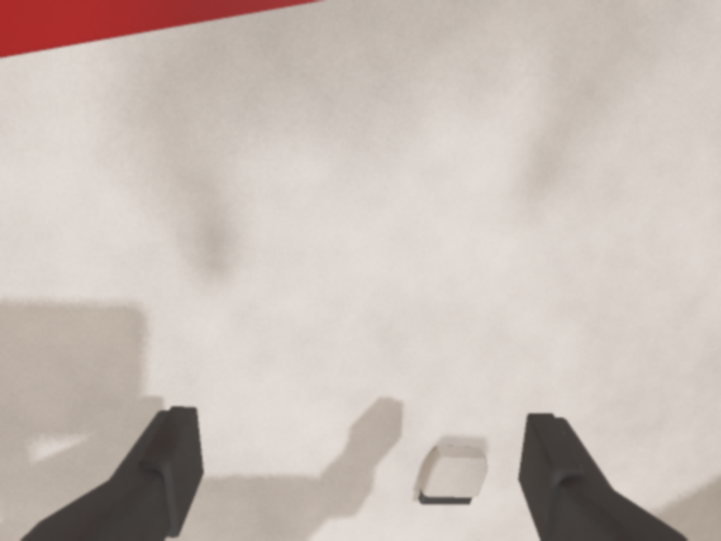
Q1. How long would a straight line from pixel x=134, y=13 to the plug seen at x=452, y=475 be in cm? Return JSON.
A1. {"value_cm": 19.9}

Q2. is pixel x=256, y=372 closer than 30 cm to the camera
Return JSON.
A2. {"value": true}

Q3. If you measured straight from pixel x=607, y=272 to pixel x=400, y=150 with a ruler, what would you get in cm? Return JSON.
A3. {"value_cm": 10.1}

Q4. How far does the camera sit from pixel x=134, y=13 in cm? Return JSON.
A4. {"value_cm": 14.9}

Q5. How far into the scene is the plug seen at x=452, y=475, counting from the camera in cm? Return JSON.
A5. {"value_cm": 22.9}

